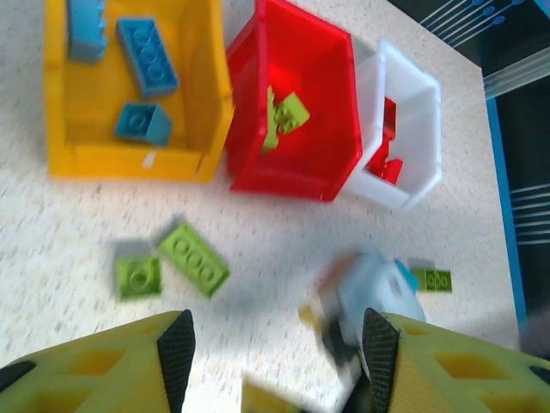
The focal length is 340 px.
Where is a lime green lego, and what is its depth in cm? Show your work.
Pixel: (184, 249)
Opposite edges: (169, 234), (220, 285)
Span in pixels = sqrt((220 - 169)^2 + (285 - 234)^2) = 72 px
Physical span: about 6.4 cm
Depth = focal length * physical span / span in pixels = 340 * 6.4 / 72 = 30.2 cm
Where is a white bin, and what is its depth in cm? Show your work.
Pixel: (417, 122)
Opposite edges: (391, 207), (405, 56)
Span in pixels = sqrt((405 - 391)^2 + (207 - 56)^2) = 152 px
Physical span: about 18.7 cm
Depth = focal length * physical span / span in pixels = 340 * 18.7 / 152 = 41.8 cm
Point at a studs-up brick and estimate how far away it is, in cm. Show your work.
Pixel: (138, 34)
Opposite edges: (132, 19), (161, 95)
Span in pixels = sqrt((161 - 132)^2 + (95 - 19)^2) = 81 px
Physical span: about 6.7 cm
Depth = focal length * physical span / span in pixels = 340 * 6.7 / 81 = 28.1 cm
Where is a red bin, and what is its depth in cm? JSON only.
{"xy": [287, 51], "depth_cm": 37.0}
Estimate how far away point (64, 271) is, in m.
0.244
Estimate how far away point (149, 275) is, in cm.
25.6
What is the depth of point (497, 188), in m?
0.666
